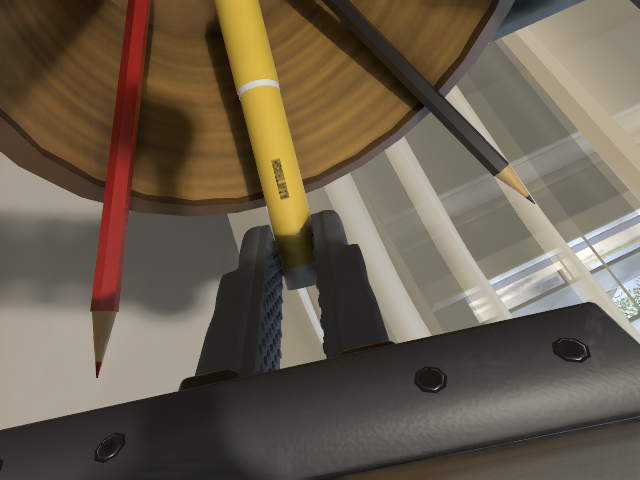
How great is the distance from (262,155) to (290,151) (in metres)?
0.011

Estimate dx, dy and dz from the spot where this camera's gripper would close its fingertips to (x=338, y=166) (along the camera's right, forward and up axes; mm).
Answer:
(19, 49, 38)

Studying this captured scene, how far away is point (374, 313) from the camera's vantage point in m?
0.091

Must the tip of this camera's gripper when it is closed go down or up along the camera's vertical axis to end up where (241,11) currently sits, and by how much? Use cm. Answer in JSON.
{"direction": "up", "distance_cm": 8.6}

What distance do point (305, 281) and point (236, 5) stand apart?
0.107 m

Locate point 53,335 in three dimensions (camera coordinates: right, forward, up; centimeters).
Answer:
(-24.9, 36.1, -8.9)

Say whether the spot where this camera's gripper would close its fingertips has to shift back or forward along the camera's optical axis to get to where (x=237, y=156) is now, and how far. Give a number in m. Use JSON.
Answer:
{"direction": "forward", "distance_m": 0.043}

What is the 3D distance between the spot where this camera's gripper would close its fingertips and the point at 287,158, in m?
0.032

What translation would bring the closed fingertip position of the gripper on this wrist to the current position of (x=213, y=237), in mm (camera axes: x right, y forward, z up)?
(-95, 225, 3)

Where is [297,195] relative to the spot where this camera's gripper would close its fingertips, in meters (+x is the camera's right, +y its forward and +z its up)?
(0.001, -0.006, 0.017)

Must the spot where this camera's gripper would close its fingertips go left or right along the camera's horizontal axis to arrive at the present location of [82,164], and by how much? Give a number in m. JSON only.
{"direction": "left", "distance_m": 0.075}

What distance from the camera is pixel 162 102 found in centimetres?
18.2

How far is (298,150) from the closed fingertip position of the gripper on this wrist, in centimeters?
7.0

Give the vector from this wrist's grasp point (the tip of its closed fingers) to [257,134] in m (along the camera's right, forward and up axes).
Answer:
(-0.014, -0.006, 0.040)

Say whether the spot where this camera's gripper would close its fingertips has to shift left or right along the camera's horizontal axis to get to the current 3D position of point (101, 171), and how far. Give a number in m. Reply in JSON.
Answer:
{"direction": "left", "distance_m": 0.072}

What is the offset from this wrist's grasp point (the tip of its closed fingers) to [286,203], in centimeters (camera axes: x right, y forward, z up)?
(-0.3, -0.8, 1.4)

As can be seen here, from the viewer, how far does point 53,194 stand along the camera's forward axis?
1.375ft

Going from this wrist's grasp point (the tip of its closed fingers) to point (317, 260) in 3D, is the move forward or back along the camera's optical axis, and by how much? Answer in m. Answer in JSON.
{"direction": "back", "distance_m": 0.035}

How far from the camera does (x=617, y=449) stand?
43 millimetres

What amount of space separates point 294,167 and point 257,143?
1.7 centimetres
